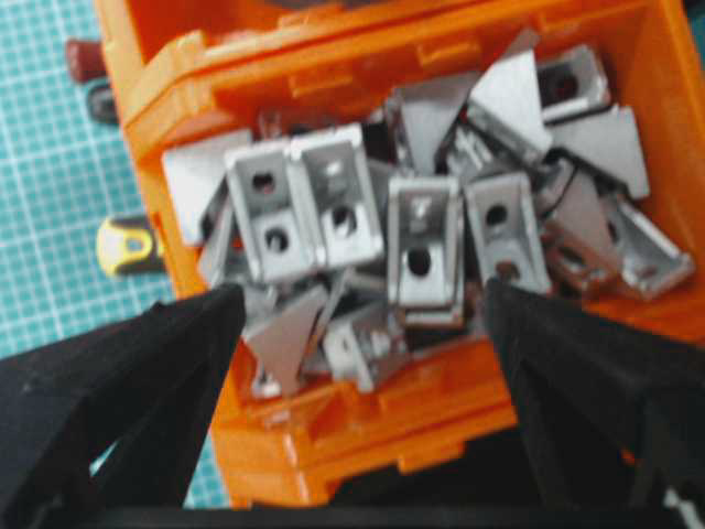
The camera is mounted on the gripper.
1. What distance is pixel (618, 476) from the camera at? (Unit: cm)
11.6 cm
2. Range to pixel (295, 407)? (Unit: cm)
22.0 cm
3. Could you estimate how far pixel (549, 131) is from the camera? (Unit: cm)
22.1 cm
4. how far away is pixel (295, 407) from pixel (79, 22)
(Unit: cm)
34.7 cm
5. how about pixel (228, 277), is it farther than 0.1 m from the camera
yes
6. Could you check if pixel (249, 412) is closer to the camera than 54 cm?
yes
